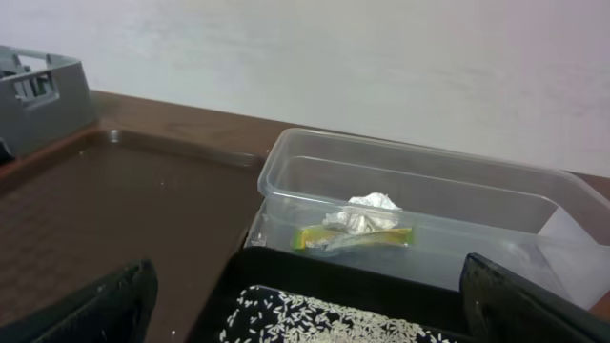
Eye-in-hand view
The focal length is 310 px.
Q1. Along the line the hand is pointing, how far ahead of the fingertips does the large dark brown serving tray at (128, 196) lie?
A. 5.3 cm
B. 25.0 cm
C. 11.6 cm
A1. B. 25.0 cm

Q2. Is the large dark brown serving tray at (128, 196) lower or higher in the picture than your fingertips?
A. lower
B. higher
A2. B. higher

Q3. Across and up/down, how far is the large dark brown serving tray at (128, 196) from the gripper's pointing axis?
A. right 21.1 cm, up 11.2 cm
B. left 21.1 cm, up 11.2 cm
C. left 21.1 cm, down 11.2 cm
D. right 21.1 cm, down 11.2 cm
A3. C. left 21.1 cm, down 11.2 cm

